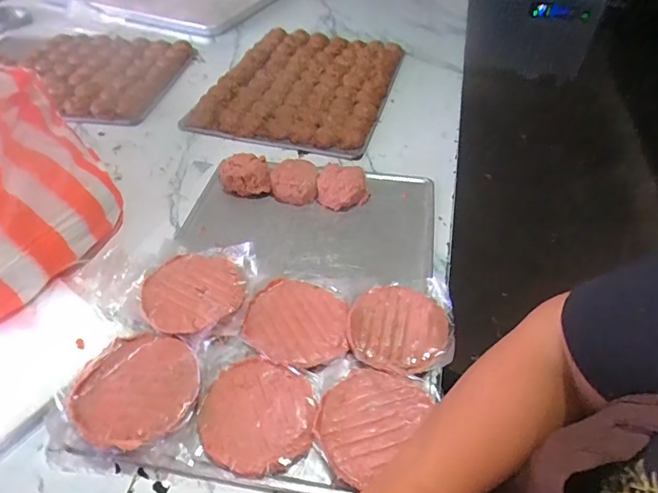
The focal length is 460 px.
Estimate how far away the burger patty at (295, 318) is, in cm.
48.5
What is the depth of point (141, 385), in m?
0.416
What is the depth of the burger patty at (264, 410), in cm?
42.3
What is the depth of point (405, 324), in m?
0.477
